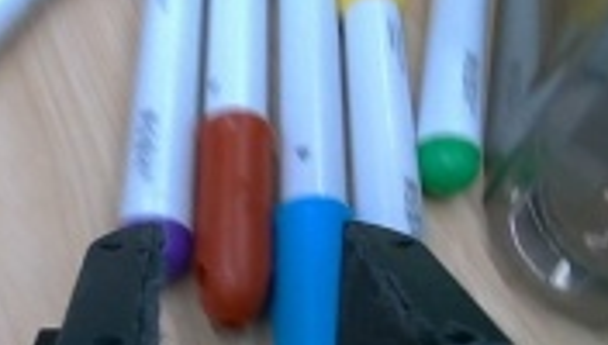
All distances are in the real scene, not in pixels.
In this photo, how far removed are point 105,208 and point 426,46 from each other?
9.1 centimetres

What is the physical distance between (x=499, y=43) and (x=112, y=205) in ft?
0.36

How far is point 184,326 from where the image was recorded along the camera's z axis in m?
0.15

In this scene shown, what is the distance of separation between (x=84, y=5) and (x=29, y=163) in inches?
2.03

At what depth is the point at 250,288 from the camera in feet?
0.48

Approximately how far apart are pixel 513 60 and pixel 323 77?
4.9cm

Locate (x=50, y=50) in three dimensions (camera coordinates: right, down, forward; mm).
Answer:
(-64, -31, 185)

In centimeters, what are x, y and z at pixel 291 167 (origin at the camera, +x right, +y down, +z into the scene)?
(-0.3, -0.1, 16.4)

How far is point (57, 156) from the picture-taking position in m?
0.17

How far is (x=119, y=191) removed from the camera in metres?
0.17

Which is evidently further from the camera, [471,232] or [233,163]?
[471,232]

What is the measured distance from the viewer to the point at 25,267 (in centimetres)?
15.3

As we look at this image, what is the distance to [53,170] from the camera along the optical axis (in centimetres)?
16.7

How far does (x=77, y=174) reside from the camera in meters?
0.17

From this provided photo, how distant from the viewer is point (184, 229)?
15.3cm
